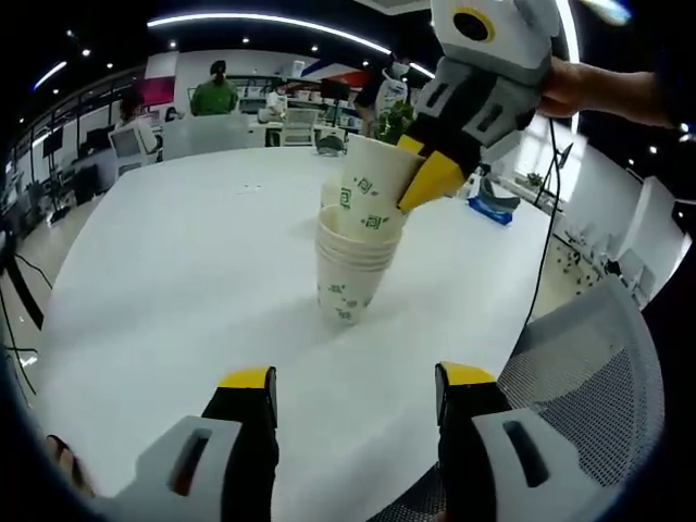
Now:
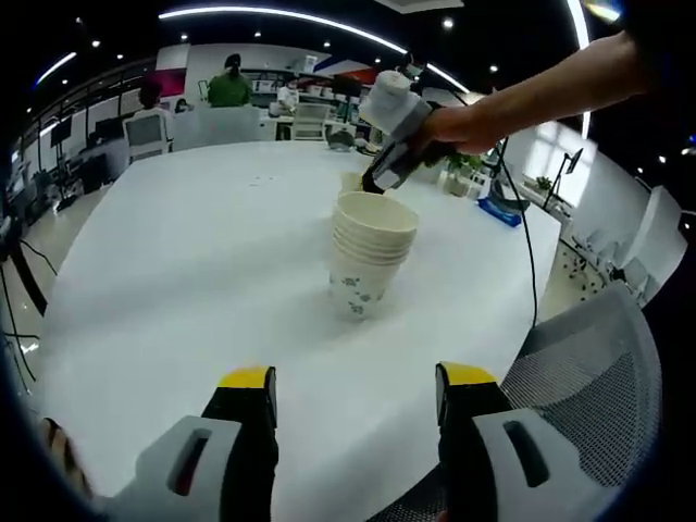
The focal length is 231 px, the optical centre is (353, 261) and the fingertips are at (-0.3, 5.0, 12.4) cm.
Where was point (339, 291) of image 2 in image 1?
[327, 298]
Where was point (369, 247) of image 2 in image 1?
[354, 255]
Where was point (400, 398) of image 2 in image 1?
[399, 402]
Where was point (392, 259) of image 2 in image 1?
[377, 265]
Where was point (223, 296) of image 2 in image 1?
[214, 304]
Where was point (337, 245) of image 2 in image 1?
[322, 253]
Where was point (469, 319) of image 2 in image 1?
[461, 319]
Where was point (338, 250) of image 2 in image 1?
[324, 258]
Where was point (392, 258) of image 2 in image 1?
[377, 264]
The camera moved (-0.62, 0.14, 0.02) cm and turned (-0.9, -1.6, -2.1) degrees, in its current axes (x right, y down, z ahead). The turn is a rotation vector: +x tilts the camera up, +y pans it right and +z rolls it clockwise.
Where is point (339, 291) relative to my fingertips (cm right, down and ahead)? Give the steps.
In image 1: (327, 298)
Lens distortion: small
Without the rotation = (327, 298) rotated by (0.9, 1.6, 2.1) degrees = (332, 293)
Disparity in x = 332 - 339 = -7 px, too small to triangulate
Estimated depth ≈ 22.4 cm
Right of the camera = (x - centre x) * depth / focal length = (339 - 353) * 22.4 / 231 = -1.4 cm
Down from the camera = (y - centre y) * depth / focal length = (291 - 261) * 22.4 / 231 = 2.9 cm
From the fingertips = (right, down, depth) - fingertips = (-1.4, 2.9, 22.4) - (-0.3, 5.0, 12.4) = (-1.1, -2.1, 10.0) cm
Between the fingers? no
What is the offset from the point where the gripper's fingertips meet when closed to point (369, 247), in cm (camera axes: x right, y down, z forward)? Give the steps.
In image 1: (354, 255)
Lens distortion: small
Without the rotation = (354, 255) rotated by (0.9, 1.6, 2.1) degrees = (361, 252)
Disparity in x = 361 - 369 = -8 px, too small to triangulate
Estimated depth ≈ 18.1 cm
Right of the camera = (x - centre x) * depth / focal length = (369 - 353) * 18.1 / 231 = 1.3 cm
Down from the camera = (y - centre y) * depth / focal length = (247 - 261) * 18.1 / 231 = -1.1 cm
From the fingertips = (right, down, depth) - fingertips = (1.3, -1.1, 18.1) - (-0.3, 5.0, 12.4) = (1.6, -6.1, 5.7) cm
Between the fingers? no
